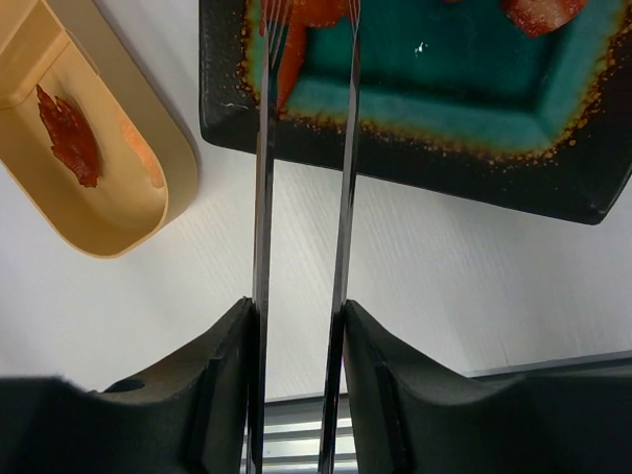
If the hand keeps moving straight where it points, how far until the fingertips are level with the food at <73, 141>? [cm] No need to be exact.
14cm.
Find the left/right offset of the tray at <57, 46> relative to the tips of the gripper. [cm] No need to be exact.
Left by 15cm.
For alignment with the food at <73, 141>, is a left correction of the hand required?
Yep.
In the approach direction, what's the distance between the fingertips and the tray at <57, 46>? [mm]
174mm.
